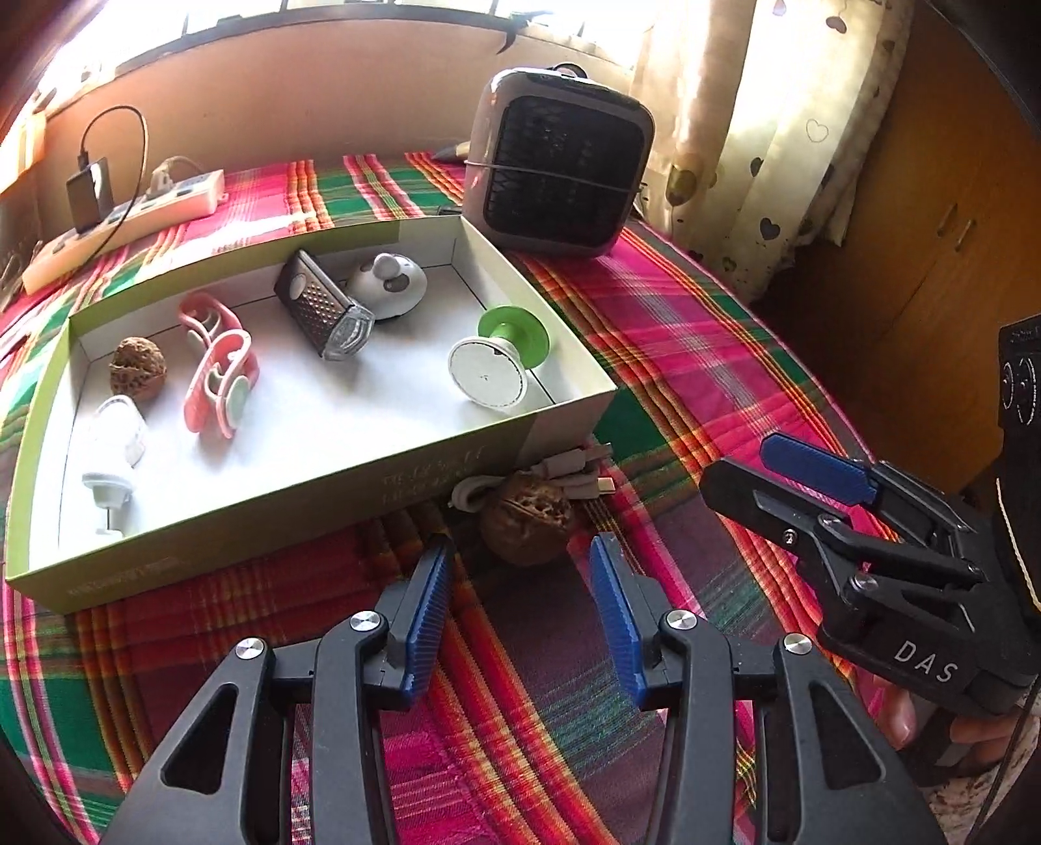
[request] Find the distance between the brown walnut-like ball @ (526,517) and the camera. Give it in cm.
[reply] The camera is 11.8cm from the brown walnut-like ball @ (526,517).
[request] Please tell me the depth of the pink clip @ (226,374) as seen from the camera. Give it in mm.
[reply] Roughly 123mm.
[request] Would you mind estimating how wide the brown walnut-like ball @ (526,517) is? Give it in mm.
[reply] Approximately 28mm.
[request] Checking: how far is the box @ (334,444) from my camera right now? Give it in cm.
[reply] About 13.9cm from the camera.
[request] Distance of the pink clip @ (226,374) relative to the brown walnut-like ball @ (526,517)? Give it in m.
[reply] roughly 0.125m
